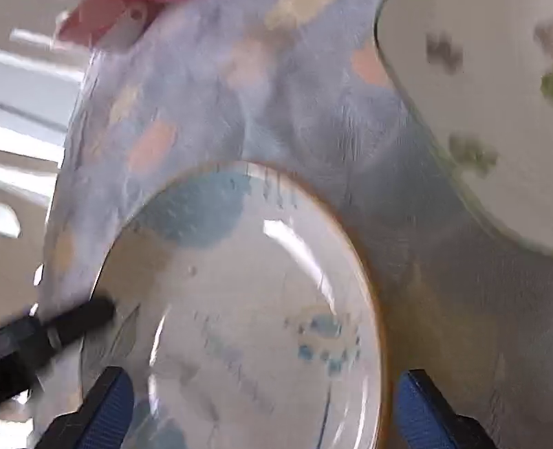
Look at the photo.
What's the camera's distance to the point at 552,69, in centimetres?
11.4 centimetres
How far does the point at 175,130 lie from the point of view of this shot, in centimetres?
24.7 centimetres
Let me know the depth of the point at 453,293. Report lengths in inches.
4.7 inches
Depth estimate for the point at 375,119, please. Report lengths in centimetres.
15.6 centimetres
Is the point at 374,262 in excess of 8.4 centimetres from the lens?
yep
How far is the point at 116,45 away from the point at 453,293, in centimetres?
35.9 centimetres
